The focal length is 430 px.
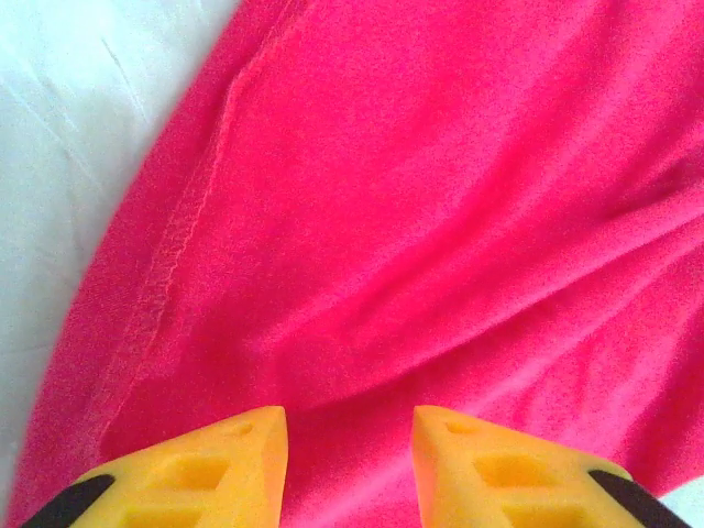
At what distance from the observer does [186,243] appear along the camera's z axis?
91mm

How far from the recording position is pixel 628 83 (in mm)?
165

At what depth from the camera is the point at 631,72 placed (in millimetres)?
164

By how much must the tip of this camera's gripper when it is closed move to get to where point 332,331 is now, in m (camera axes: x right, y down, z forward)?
(-0.004, -0.017, 0.025)

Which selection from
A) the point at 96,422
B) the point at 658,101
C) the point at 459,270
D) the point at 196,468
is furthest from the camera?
the point at 658,101

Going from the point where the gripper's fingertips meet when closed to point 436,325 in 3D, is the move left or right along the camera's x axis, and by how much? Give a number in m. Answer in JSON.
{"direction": "right", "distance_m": 0.027}

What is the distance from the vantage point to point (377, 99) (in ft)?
0.37

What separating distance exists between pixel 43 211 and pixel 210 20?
0.164 ft

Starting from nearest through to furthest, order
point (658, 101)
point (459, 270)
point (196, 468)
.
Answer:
1. point (196, 468)
2. point (459, 270)
3. point (658, 101)

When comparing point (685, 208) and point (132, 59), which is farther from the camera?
point (685, 208)

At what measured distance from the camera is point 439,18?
0.384 feet

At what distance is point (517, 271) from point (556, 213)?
0.095 ft

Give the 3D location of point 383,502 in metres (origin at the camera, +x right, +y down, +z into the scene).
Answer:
(0.012, 0.077, 0.139)

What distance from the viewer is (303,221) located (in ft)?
0.35

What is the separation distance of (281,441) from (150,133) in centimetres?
6.7

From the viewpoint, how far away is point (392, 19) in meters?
0.11

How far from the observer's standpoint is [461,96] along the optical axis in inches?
4.95

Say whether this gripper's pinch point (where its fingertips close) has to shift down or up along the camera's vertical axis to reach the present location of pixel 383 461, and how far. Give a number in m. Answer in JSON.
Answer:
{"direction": "down", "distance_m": 0.021}

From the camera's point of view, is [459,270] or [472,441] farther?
[459,270]

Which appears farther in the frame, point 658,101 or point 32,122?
point 658,101

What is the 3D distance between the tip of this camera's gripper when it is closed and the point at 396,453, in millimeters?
41

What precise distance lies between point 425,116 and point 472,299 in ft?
0.20

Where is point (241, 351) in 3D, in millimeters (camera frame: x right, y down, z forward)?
(-25, 21, 103)

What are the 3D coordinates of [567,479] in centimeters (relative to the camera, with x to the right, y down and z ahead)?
(3.2, 3.1, 6.1)

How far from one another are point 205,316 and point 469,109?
0.309 feet

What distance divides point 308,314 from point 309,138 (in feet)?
0.14

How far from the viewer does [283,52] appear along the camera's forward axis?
9.7cm
